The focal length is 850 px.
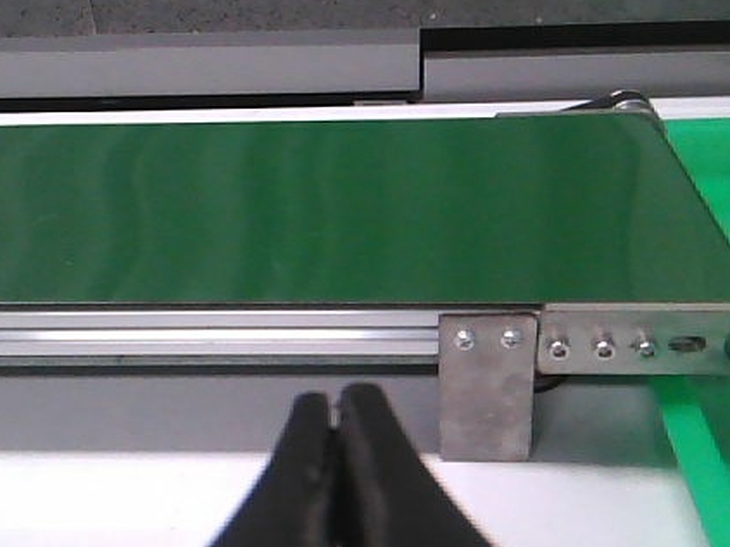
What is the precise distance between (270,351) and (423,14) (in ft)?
1.054

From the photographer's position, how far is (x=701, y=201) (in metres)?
0.343

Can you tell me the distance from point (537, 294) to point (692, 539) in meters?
0.096

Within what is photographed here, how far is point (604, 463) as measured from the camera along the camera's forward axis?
0.326m

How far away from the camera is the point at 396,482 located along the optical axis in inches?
3.49

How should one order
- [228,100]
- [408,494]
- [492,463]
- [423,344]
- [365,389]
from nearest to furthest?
[408,494] < [365,389] < [423,344] < [492,463] < [228,100]

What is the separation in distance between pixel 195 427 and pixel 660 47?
16.27 inches

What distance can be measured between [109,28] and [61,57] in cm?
5.0

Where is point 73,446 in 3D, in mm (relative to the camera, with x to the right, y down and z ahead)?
(-115, 68, 338)

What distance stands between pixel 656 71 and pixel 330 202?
13.20 inches

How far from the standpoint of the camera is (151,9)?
547 millimetres

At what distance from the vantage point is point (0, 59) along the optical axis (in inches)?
22.90

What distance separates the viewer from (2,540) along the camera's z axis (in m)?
0.301

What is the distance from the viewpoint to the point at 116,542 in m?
0.300

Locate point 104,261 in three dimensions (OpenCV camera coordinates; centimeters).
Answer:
(-9.8, -0.5, 31.7)

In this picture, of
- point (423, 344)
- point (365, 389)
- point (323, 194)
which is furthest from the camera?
point (323, 194)

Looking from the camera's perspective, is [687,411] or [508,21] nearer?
[687,411]

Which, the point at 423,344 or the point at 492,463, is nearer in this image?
the point at 423,344

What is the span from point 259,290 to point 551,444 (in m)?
0.128

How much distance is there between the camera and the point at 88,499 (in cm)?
31.5

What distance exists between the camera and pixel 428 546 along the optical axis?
77 millimetres

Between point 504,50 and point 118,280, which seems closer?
point 118,280

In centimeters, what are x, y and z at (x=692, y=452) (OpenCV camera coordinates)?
(10.7, 5.8, 28.9)
